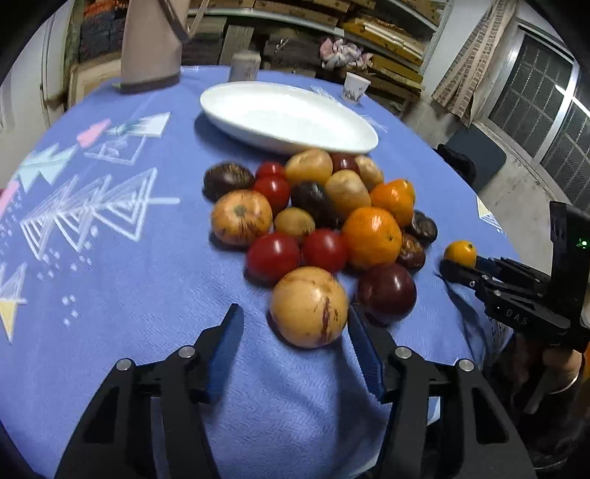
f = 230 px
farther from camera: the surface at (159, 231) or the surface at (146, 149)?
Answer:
the surface at (146, 149)
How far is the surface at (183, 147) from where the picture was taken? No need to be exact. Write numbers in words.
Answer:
twenty-one centimetres
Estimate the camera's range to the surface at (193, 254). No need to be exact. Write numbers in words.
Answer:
fourteen centimetres
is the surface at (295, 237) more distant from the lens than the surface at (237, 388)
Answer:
yes
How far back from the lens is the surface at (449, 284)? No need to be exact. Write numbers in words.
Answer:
nineteen centimetres
